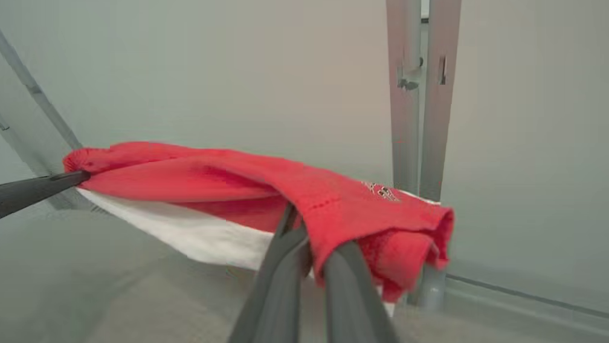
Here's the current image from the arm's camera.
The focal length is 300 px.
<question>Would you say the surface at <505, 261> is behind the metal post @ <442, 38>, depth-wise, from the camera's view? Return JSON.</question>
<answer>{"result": true}</answer>
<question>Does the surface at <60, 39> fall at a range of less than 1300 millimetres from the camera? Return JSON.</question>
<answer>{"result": true}</answer>
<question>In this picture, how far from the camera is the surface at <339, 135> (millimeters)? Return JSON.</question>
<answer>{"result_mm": 440}</answer>
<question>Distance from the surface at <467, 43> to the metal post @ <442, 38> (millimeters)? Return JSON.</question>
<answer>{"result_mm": 28}</answer>
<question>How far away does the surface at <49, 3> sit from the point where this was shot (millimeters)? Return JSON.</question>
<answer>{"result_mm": 555}</answer>
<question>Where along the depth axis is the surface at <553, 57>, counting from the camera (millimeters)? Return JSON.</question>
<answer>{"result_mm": 300}</answer>
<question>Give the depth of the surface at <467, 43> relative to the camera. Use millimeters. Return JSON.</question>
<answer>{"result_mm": 327}</answer>
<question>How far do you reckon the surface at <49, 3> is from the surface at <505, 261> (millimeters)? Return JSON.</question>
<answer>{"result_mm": 921}</answer>
